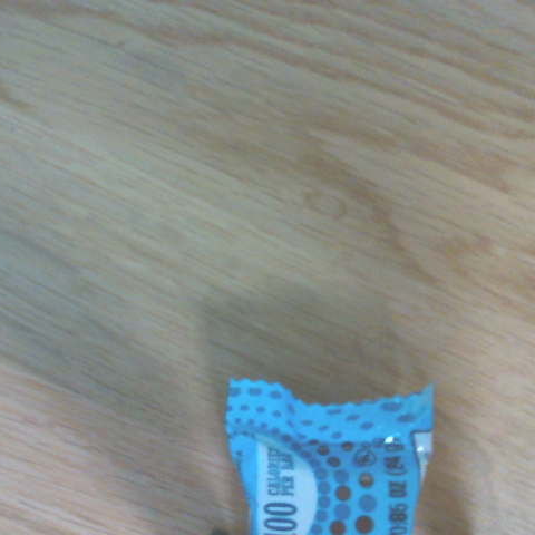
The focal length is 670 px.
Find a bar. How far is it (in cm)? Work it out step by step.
Position in the image: (331, 468)
Edges: (232, 456), (428, 462)
Apparent size = √((428 - 232)² + (462 - 456)²) = 196 px
True size ≈ 3.7 cm
Distance from the camera = focal length · true size / apparent size = 670 · 3.7 / 196 = 12.6 cm
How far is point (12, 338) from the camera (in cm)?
14.0
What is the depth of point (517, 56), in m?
0.14
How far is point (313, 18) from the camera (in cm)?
13.8
